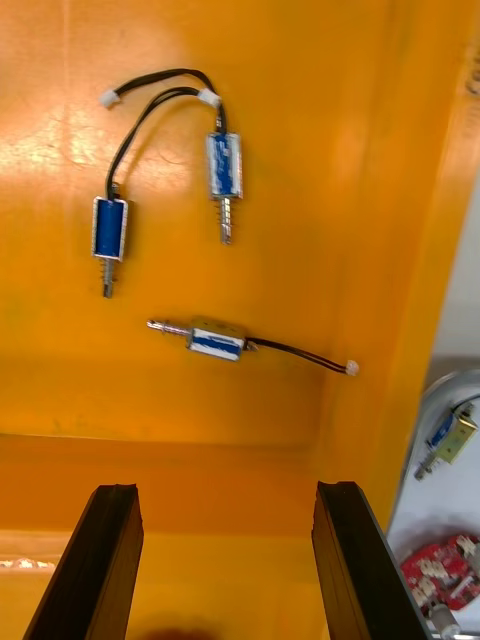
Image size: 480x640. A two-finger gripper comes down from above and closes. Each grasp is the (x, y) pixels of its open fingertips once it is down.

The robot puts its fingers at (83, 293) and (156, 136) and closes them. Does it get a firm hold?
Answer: Yes

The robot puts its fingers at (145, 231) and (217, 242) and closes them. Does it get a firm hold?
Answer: No

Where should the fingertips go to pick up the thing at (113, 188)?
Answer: [[77, 209], [152, 222]]

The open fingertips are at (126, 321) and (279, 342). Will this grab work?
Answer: Yes

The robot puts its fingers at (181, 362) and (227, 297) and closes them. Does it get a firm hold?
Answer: Yes

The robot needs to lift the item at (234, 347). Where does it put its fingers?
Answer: [[194, 364], [213, 301]]

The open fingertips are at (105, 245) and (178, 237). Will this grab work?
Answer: No

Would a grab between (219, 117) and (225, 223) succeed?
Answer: No

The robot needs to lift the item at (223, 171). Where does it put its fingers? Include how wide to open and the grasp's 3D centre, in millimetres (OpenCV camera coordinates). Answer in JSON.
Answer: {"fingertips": [[186, 175], [261, 166]], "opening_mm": 38, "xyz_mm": [-3, -70, 198]}

